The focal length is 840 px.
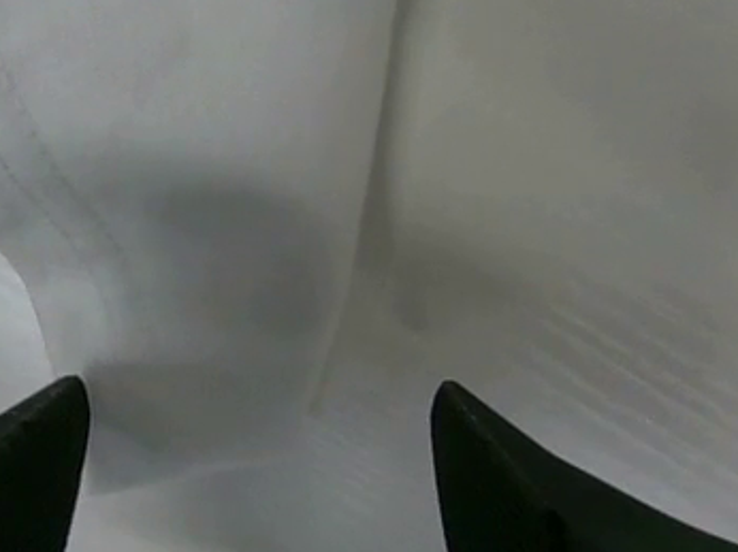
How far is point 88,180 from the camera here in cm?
13.1

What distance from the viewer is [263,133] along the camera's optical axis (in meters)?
0.132

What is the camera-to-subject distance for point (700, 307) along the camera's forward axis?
0.524 feet

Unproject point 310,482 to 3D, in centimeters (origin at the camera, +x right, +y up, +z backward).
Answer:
(-1.3, -4.4, -17.5)

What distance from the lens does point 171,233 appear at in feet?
0.453

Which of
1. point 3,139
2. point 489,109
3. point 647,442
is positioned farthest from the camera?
point 647,442

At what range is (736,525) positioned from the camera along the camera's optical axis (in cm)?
17.5

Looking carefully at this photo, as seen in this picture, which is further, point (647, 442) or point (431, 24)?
point (647, 442)

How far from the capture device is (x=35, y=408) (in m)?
0.124

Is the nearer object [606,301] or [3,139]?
[3,139]

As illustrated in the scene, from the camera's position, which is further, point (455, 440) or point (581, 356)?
point (581, 356)

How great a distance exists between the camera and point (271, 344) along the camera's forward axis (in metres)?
0.151

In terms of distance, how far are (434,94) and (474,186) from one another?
18 mm

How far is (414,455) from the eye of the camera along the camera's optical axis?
172 millimetres

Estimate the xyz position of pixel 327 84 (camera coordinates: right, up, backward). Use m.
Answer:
(-0.007, 0.030, -0.132)

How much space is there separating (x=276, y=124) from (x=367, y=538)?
9.4 centimetres

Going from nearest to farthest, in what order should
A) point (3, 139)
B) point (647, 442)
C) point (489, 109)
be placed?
point (3, 139)
point (489, 109)
point (647, 442)

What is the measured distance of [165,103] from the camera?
0.128 m

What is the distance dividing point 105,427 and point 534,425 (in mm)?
83

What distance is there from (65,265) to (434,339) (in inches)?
2.76

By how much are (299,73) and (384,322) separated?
2.10 inches

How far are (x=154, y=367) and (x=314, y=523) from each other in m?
0.055

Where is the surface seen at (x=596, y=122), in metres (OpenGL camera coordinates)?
(0.039, 0.026, -0.149)
